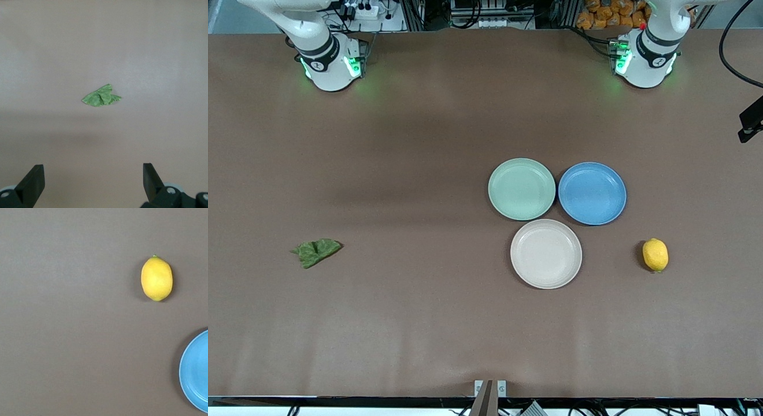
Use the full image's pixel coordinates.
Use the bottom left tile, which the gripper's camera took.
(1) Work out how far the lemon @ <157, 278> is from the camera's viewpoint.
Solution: 21.9in.
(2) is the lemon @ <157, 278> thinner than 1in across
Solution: No.
